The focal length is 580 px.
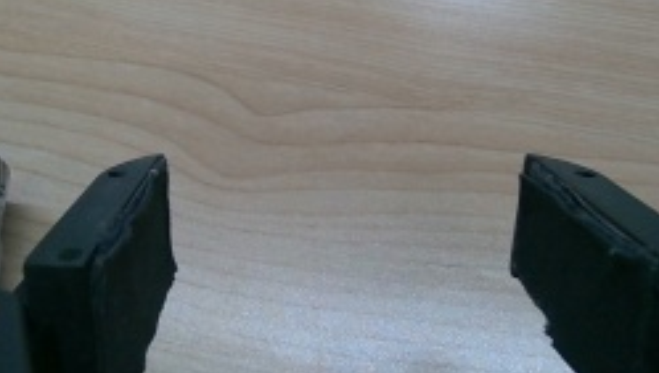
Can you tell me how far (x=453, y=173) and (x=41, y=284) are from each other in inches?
5.29

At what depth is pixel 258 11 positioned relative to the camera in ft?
0.696

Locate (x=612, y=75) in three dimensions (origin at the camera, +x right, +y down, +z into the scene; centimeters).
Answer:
(9.4, -3.7, 19.7)

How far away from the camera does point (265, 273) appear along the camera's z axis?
0.161 meters

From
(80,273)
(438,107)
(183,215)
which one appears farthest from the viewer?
(438,107)

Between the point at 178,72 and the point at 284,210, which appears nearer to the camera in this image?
the point at 284,210

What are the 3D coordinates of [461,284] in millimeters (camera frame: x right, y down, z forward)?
(36, 27, 161)

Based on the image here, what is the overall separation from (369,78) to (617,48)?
8.7 cm

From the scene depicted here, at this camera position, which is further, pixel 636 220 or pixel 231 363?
pixel 231 363

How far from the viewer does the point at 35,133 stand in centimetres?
18.5

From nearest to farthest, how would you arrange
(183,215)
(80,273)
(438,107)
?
1. (80,273)
2. (183,215)
3. (438,107)

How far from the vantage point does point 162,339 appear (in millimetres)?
152

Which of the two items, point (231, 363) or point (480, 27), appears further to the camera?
point (480, 27)

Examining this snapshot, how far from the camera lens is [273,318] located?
15.5cm

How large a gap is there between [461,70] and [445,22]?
23 millimetres

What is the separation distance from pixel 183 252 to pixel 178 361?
0.100 ft

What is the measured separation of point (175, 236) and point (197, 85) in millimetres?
57

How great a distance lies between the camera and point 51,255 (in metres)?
0.066

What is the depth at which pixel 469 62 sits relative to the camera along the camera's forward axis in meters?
0.200

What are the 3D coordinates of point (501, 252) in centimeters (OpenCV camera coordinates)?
(4.8, 1.8, 16.5)

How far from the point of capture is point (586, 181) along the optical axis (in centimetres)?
9.0

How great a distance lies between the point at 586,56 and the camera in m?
0.201

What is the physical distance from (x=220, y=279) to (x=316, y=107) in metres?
0.065
